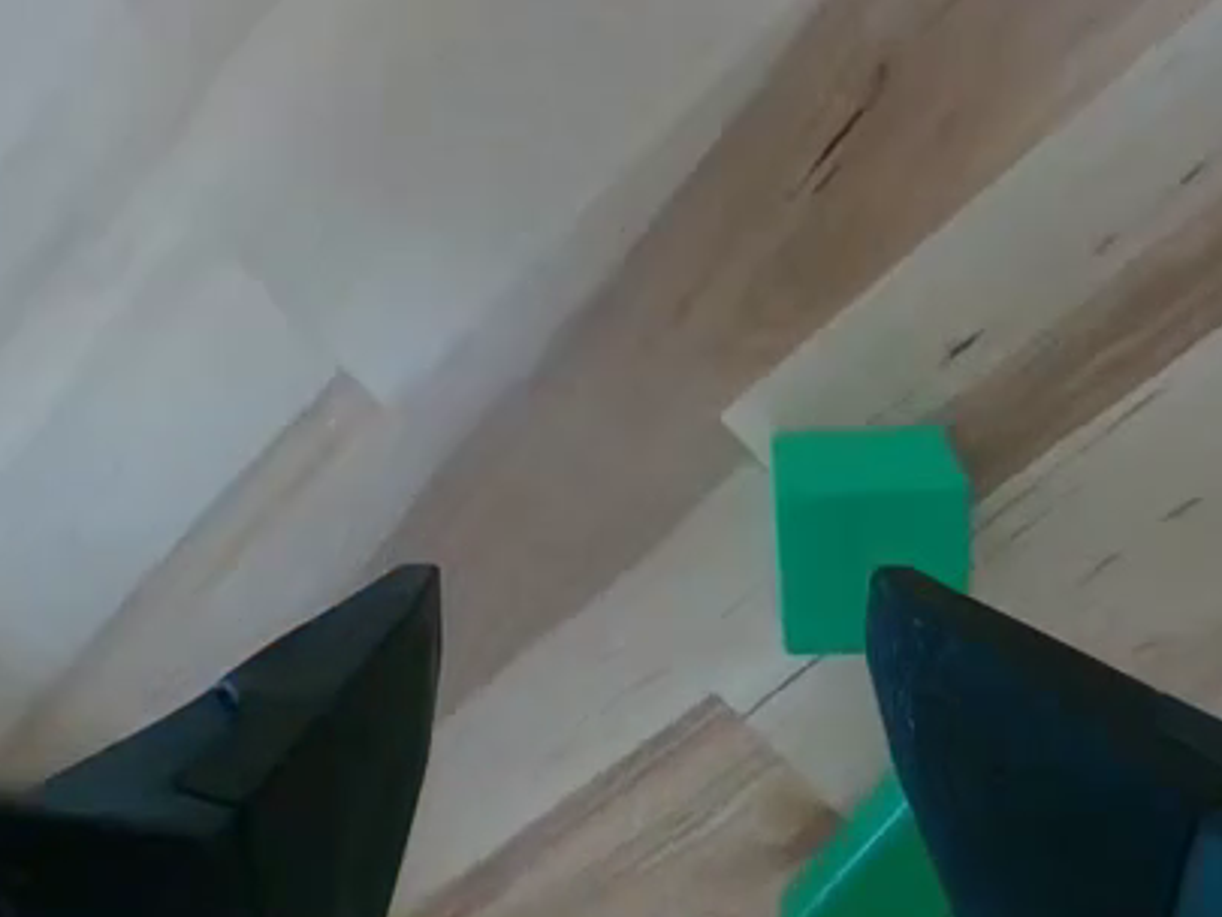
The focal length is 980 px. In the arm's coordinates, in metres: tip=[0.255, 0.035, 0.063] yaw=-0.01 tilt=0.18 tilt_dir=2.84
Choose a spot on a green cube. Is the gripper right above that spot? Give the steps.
Green cube: pixel (867, 484)
Spot straight below the gripper: (711, 420)
Error right in the image ≈ 0.027 m
Error up in the image ≈ -0.004 m
Image right, in the arm's axes = (cos(yaw), sin(yaw)) = (cos(-0.01), sin(-0.01)) = (1.000, -0.010)
Image up, in the arm's axes = (-sin(yaw), cos(yaw)) = (0.010, 1.000)
Move = error right × image right + error up × image up = 0.027 × (1.000, -0.010) + (-0.004) × (0.010, 1.000) = (0.027, -0.004) m
New position = tip + move = (0.255, 0.035) + (0.027, -0.004) = (0.282, 0.031) m
Distance to move = √(0.027² + (-0.004)²) = 0.027 m
Lined up (within 0.02 m)? 0.027 ≥ 0.02, so no
